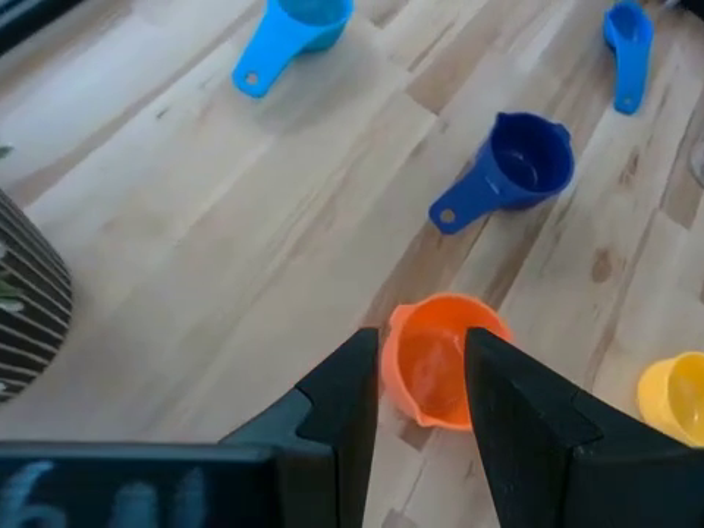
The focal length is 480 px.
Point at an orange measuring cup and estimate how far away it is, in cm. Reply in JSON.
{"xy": [421, 352], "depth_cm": 34.4}
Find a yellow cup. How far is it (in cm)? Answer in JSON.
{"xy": [701, 393], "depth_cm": 38.6}
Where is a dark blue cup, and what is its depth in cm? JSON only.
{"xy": [536, 141], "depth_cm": 40.8}
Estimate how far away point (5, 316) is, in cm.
21.6
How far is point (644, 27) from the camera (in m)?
0.515
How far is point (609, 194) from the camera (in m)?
0.455
